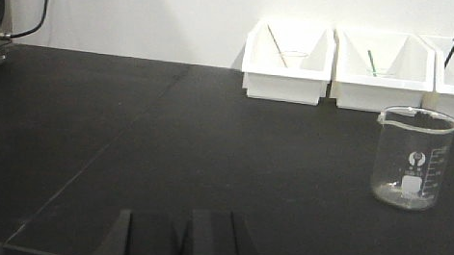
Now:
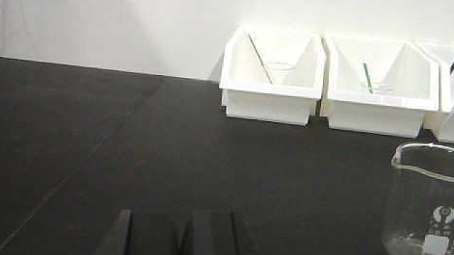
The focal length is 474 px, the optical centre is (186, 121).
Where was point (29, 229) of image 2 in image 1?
[91, 170]
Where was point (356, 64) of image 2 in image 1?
[362, 52]
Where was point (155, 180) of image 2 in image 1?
[187, 141]
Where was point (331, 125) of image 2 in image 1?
[339, 105]
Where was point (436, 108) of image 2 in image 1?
[430, 89]
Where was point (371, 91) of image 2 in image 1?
[375, 75]
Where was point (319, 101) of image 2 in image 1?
[329, 84]
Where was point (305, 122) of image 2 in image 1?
[315, 102]
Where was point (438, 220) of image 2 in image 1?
[412, 164]
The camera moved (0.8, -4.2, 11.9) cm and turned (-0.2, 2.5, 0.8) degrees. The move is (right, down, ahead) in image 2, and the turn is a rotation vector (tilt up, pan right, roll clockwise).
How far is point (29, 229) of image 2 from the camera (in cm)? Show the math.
Match in image 1: (91, 170)
Lens distortion: small
Corrected for the turn = (91, 170) rotated by (0.2, -2.5, -0.8) degrees = (70, 170)
Shift in y = 170 − 229 = -59 px
Pixels from centre = 170 − 121 = 49 px
Depth = (focal length × move down − pixels from centre × move ahead) ÷ shift = (474 × (-4.2) − 49 × 11.9) ÷ (-59) = (-1990.8 − 583.1) ÷ (-59) = -2573.9 ÷ (-59) = 43.6 cm
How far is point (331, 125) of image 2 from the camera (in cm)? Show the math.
Match in image 1: (339, 105)
Lens distortion: small
Corrected for the turn = (339, 105) rotated by (0.2, -2.5, -0.8) degrees = (316, 102)
Shift in y = 102 − 125 = -23 px
Pixels from centre = 102 − 121 = -19 px
Depth = (focal length × move down − pixels from centre × move ahead) ÷ shift = (474 × (-4.2) − (-19) × 11.9) ÷ (-23) = (-1990.8 − (-226.1)) ÷ (-23) = -1764.7 ÷ (-23) = 76.7 cm
